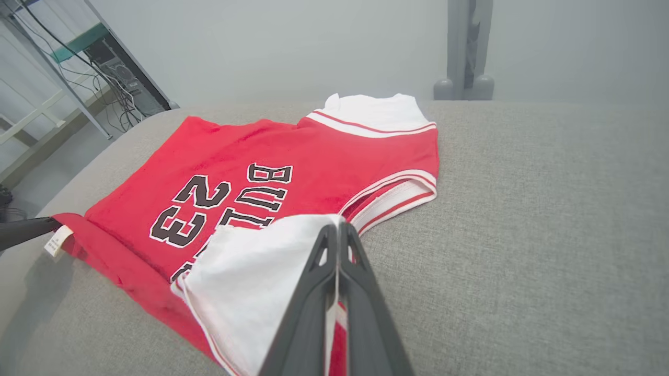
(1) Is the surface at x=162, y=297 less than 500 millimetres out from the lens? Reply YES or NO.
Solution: YES
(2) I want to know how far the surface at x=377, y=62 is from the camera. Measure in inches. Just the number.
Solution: 22.0
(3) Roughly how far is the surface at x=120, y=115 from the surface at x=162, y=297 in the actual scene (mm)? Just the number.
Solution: 2154
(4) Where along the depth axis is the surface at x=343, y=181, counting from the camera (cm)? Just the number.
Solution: 23.6
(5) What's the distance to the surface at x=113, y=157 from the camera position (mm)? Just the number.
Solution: 465
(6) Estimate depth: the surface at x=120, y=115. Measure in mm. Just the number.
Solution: 1744
